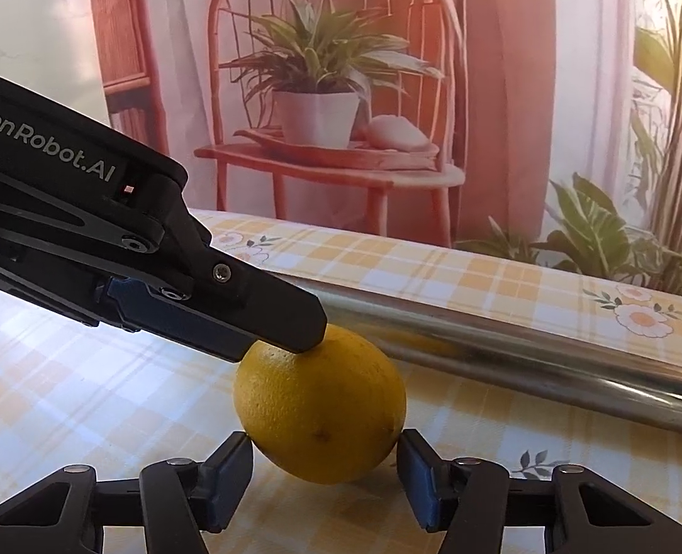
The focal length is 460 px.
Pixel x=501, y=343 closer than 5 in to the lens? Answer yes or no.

No.

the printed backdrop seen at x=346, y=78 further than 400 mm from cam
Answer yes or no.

Yes.

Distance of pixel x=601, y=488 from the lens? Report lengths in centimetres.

~7.4 cm.

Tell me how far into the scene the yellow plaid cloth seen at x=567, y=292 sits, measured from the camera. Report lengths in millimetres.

~272 mm.

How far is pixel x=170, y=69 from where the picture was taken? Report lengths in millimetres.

~734 mm.

